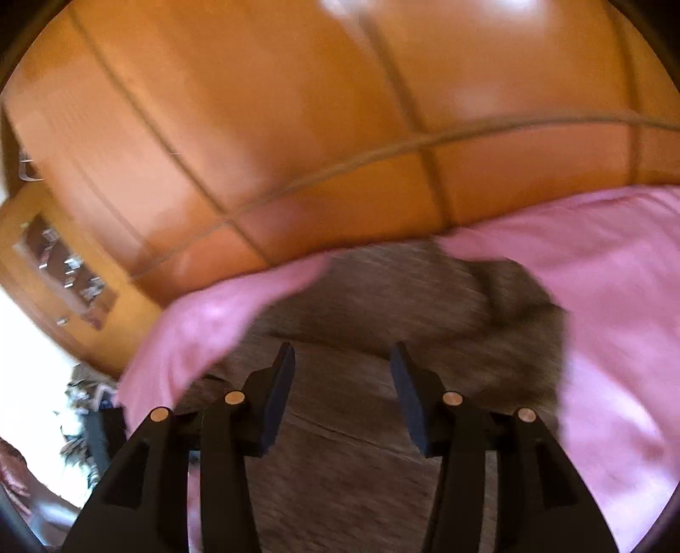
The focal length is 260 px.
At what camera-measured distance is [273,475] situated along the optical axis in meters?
0.211

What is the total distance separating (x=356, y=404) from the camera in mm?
226

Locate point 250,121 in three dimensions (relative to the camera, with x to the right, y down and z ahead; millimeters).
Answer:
(-131, -235, 311)

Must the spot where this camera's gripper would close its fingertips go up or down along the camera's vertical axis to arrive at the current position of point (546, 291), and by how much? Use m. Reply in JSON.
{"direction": "up", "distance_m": 0.029}

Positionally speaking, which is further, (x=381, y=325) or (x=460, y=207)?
(x=460, y=207)

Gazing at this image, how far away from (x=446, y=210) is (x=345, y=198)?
16.2cm

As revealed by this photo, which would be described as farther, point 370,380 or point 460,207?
point 460,207

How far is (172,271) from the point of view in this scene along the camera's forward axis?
67.1cm

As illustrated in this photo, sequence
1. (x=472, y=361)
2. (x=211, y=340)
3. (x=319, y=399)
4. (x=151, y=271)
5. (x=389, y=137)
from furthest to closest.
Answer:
(x=151, y=271), (x=211, y=340), (x=389, y=137), (x=319, y=399), (x=472, y=361)

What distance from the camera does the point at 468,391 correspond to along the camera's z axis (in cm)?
18.0

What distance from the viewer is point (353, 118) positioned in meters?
0.296

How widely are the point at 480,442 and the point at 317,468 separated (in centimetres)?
20.2

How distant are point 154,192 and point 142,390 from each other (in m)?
0.468

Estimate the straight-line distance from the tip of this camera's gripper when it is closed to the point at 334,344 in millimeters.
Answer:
159

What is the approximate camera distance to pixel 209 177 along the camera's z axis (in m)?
0.401

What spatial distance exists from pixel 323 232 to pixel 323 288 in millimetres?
152

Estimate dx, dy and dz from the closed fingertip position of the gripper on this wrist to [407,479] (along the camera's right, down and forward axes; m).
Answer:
(0.052, 0.117, 0.029)

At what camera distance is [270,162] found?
36.7cm

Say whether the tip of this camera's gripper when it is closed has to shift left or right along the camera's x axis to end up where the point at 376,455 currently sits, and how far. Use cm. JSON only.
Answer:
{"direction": "right", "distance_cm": 2.9}

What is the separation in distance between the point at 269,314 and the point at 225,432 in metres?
0.323

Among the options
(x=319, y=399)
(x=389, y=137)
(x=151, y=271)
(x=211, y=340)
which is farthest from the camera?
(x=151, y=271)

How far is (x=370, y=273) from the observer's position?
0.321 meters

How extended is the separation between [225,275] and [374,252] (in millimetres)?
439

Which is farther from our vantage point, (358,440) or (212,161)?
(212,161)

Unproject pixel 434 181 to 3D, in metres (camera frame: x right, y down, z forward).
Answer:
(0.137, -0.149, 0.346)

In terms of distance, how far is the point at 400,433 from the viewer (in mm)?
188

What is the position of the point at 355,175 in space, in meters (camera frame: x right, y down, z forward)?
(0.022, -0.160, 0.367)
